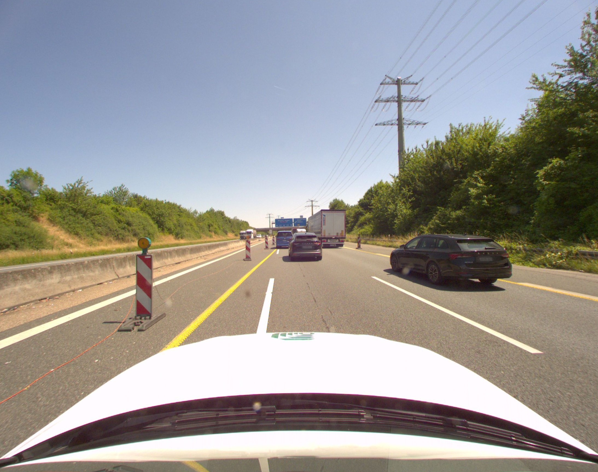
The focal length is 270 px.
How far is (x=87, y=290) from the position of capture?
24.5 ft

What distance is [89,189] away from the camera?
1617 inches

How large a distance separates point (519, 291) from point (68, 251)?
37175mm

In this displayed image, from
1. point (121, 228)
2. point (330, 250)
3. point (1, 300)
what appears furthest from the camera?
point (121, 228)

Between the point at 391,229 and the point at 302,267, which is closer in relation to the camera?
the point at 302,267

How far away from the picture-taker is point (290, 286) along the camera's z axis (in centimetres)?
782

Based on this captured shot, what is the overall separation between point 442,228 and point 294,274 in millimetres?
20200

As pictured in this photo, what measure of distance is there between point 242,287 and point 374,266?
6.76 m

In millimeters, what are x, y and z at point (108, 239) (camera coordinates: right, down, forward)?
(-30284, 515, 41138)

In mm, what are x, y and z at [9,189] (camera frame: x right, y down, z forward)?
(-34511, -5470, 30236)

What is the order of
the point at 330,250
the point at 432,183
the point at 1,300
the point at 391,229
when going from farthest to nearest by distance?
the point at 391,229
the point at 432,183
the point at 330,250
the point at 1,300

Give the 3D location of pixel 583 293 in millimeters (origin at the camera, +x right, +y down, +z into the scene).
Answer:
(6891, 1368, 6726)

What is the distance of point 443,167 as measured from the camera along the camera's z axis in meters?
30.1

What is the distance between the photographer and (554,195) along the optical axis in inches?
577

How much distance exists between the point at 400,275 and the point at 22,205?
42.2 metres

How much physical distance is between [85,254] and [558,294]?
3838 centimetres

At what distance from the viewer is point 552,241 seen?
47.1ft

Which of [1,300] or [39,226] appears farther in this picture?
[39,226]

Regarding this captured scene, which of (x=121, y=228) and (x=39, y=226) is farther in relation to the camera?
(x=121, y=228)

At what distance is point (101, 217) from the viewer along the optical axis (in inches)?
1688

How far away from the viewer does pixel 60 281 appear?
6.98 meters

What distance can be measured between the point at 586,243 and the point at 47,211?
56.2 metres

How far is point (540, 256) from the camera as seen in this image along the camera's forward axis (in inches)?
472
